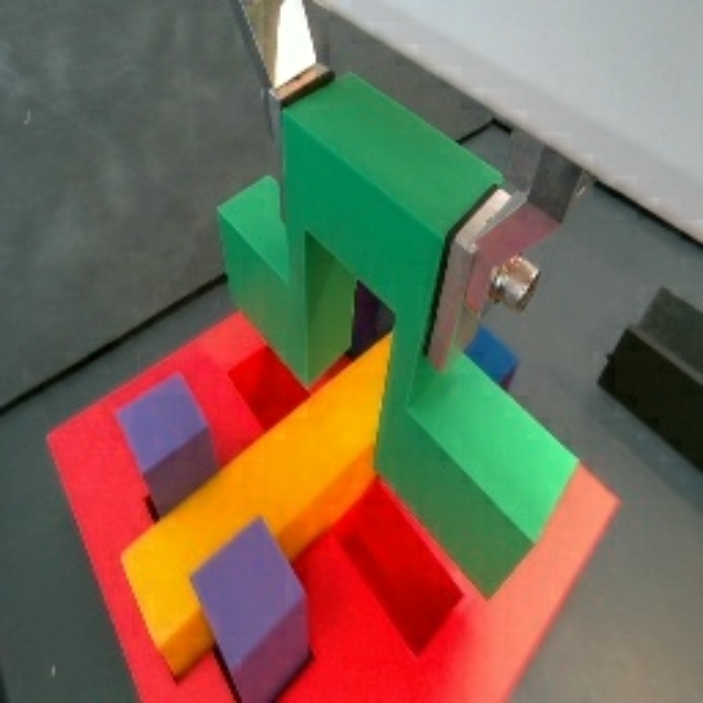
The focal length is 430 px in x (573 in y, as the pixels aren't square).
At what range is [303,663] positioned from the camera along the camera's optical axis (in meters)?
0.19

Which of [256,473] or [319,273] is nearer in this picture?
[319,273]

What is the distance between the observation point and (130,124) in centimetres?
35.6

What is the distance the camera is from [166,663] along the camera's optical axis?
175 millimetres

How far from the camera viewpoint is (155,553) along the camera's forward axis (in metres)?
0.18

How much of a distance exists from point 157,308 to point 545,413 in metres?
0.32

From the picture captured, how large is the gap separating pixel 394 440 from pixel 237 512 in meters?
0.08

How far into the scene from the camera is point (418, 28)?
0.247 ft

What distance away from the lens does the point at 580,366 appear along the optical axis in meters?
0.36

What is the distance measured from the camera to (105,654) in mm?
233

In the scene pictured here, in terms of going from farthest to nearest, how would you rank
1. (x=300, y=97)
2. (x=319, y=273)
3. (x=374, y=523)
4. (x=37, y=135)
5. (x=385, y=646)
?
1. (x=37, y=135)
2. (x=374, y=523)
3. (x=385, y=646)
4. (x=319, y=273)
5. (x=300, y=97)

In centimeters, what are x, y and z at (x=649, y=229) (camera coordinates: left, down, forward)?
(-34.5, -10.6, 48.0)

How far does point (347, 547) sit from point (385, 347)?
0.307 feet

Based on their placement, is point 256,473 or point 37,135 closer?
point 256,473

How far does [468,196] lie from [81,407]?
31.4 cm

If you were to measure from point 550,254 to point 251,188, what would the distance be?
0.35 m

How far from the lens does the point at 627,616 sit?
0.839 ft

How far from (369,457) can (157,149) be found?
0.28 metres

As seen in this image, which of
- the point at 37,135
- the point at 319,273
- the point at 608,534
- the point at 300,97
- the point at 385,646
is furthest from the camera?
the point at 37,135

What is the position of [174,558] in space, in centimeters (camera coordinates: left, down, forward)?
(7.2, 6.5, 18.2)

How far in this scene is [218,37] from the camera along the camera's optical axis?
0.40m

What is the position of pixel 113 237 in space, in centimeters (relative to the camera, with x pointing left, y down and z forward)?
(18.8, -7.2, 34.9)
